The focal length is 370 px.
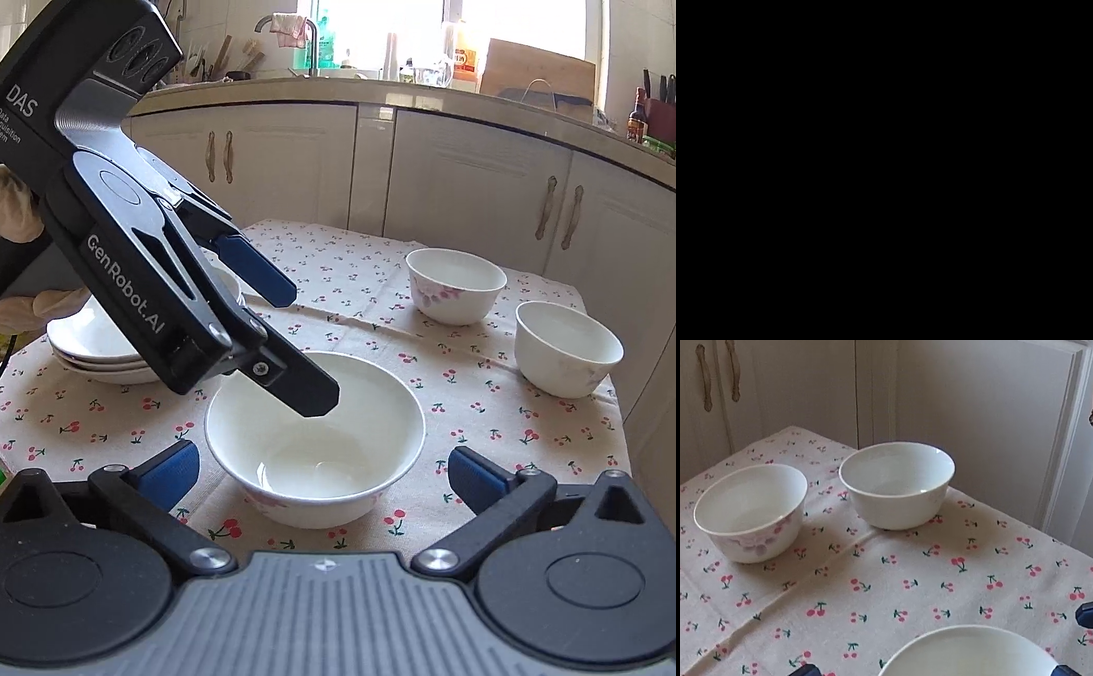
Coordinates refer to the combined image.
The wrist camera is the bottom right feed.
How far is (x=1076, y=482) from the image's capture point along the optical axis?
667 millimetres

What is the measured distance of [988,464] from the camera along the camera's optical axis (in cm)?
81.0

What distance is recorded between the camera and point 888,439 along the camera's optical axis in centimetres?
99.2

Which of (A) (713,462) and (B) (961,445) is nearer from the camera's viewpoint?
(A) (713,462)

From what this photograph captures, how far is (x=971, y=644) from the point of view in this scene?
0.198 meters

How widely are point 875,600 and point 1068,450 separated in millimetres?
548

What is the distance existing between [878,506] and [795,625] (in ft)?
0.394

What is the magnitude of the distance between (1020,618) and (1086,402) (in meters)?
0.503

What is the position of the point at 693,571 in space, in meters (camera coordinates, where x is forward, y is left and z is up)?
(0.327, 0.191, -0.052)

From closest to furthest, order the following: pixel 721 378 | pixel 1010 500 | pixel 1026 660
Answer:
pixel 1026 660, pixel 721 378, pixel 1010 500

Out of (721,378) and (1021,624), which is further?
(721,378)

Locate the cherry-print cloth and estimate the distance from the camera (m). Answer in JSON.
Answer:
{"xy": [891, 590], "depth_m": 0.297}

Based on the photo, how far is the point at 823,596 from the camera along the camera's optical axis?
29.4 centimetres

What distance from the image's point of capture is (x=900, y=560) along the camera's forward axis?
324 millimetres

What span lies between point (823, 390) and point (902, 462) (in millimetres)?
588

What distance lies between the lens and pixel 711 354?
2.104 feet

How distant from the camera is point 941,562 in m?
0.320

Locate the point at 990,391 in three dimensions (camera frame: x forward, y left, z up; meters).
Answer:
(0.726, -0.205, 0.248)
